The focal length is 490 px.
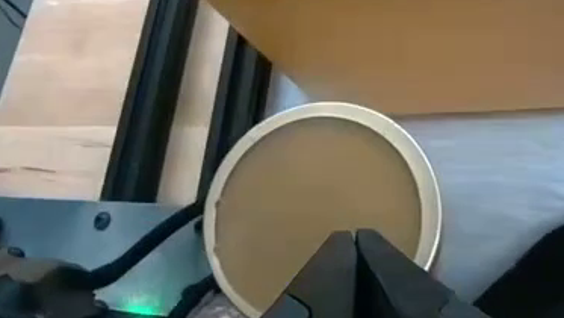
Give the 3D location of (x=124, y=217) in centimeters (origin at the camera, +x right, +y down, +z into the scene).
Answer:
(-7.6, 2.8, 24.3)

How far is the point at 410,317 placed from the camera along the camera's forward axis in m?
0.066

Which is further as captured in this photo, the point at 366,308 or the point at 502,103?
the point at 502,103

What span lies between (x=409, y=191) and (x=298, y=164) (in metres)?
0.031

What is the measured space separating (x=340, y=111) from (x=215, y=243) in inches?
2.02

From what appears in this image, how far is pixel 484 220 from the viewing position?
0.212 metres

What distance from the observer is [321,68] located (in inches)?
7.22

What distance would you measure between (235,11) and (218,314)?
0.439ft

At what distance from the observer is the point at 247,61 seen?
0.261 m

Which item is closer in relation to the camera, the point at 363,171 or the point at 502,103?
the point at 363,171

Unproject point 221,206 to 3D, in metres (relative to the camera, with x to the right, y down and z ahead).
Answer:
(-0.017, 0.014, 0.141)

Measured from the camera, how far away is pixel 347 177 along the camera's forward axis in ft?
0.434

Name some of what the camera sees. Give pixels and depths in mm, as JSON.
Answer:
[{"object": "tan lid", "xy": [318, 203], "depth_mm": 132}]

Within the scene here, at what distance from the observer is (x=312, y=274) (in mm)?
81

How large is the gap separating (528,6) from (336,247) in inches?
3.68

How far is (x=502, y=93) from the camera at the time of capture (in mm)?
195

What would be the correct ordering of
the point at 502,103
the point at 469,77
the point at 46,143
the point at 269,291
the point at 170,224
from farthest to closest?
the point at 46,143, the point at 170,224, the point at 502,103, the point at 469,77, the point at 269,291

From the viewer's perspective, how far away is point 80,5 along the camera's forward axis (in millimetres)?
341
